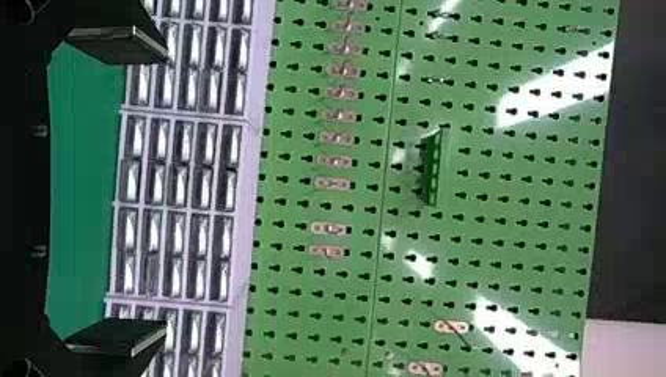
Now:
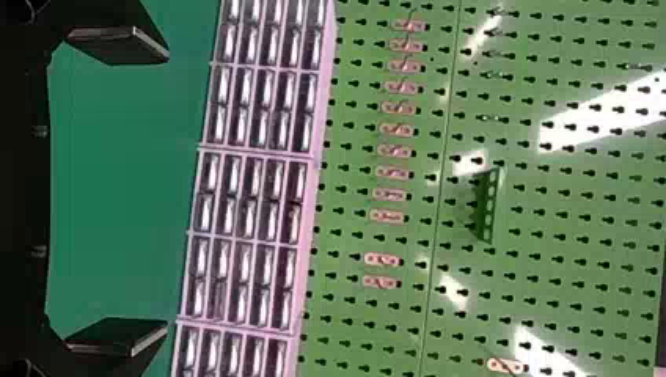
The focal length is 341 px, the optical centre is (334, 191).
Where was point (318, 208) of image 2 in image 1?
[260, 176]
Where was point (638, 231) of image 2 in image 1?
[574, 191]
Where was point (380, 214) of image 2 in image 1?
[326, 181]
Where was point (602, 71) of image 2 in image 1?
[544, 33]
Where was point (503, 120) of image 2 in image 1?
[448, 82]
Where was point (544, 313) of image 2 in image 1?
[487, 274]
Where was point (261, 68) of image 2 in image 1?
[188, 22]
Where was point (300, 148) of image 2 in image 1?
[234, 110]
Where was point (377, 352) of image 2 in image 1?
[327, 321]
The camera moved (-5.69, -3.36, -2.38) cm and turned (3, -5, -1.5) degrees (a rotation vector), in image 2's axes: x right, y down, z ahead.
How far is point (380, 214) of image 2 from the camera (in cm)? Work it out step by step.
In image 1: (326, 181)
Lens distortion: small
Corrected for the turn = (326, 181) rotated by (-3, 5, 1.5) degrees = (356, 199)
Shift in x = 356 - 380 = -24 px
Pixels from centre = 356 - 334 = 22 px
Depth = (focal length * move right - pixels from centre * move ahead) / shift = (341 * (-5.69) - 22 * (-2.38)) / (-24) = (-1940.29 - (-52.36)) / (-24) = -1887.93 / (-24) = 78.7 cm
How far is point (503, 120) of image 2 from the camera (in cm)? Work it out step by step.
In image 1: (448, 82)
Lens distortion: small
Corrected for the turn = (448, 82) rotated by (-3, 5, 1.5) degrees = (483, 101)
Shift in x = 483 - 503 = -20 px
Pixels from centre = 483 - 334 = 149 px
Depth = (focal length * move right - pixels from centre * move ahead) / shift = (341 * (-5.69) - 149 * (-2.38)) / (-20) = (-1940.29 - (-354.62)) / (-20) = -1585.67 / (-20) = 79.3 cm
